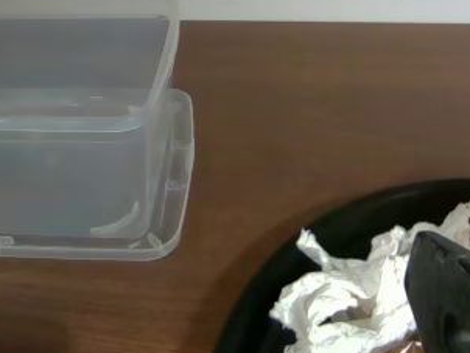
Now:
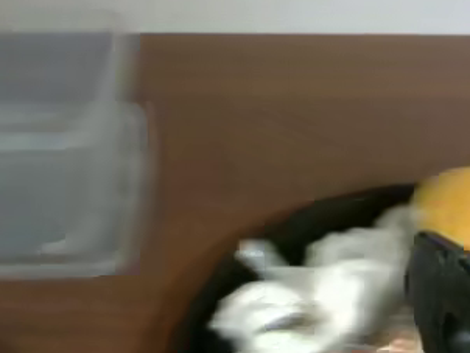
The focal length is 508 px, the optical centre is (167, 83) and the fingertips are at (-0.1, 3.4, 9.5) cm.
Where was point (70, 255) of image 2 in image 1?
[121, 239]
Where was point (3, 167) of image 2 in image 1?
[58, 150]
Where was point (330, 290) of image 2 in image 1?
[391, 283]
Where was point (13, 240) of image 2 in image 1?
[63, 222]
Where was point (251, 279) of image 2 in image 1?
[312, 269]
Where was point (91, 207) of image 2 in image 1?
[142, 193]
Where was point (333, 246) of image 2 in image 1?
[396, 239]
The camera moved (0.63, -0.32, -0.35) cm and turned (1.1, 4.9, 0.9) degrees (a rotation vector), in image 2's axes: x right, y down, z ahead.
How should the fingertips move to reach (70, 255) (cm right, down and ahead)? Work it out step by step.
Match in image 1: (121, 239)
Lens distortion: small
Without the rotation = (121, 239) rotated by (-1.1, -4.9, -0.9) degrees = (79, 253)
Parallax in x = 79 - 70 = 9 px, too small to triangulate
Estimated depth ≈ 31.4 cm
Right of the camera = (x - centre x) × depth / focal length = (70 - 167) × 31.4 / 508 = -6.0 cm
Down from the camera = (y - centre y) × depth / focal length = (255 - 83) × 31.4 / 508 = 10.6 cm
Offset = (right, down, depth) - fingertips = (-6.0, 10.6, 31.4) - (-0.1, 3.4, 9.5) = (-5.9, 7.2, 21.9) cm
If I closed now, would that point be between the fingertips? no
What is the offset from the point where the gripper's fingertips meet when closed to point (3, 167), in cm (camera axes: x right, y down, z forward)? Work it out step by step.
Match in image 1: (58, 150)
Lens distortion: small
Without the rotation = (58, 150) rotated by (-1.1, -4.9, -0.9) degrees = (12, 164)
Parallax in x = 12 - 3 = 9 px, too small to triangulate
Estimated depth ≈ 26.9 cm
Right of the camera = (x - centre x) × depth / focal length = (3 - 167) × 26.9 / 508 = -8.7 cm
Down from the camera = (y - centre y) × depth / focal length = (167 - 83) × 26.9 / 508 = 4.4 cm
Offset = (right, down, depth) - fingertips = (-8.7, 4.4, 26.9) - (-0.1, 3.4, 9.5) = (-8.6, 1.0, 17.4) cm
If I closed now, would that point be between the fingertips? no
